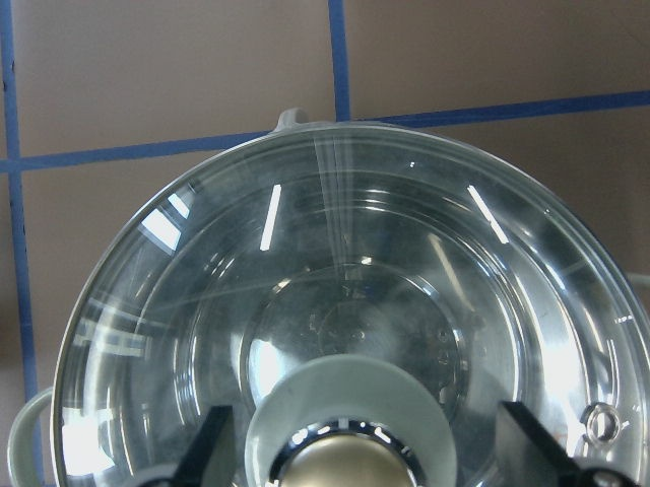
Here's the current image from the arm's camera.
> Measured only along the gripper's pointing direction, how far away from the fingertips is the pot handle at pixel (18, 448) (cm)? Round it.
5
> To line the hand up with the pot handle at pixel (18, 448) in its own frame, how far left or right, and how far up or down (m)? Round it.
left 0.15 and down 0.04
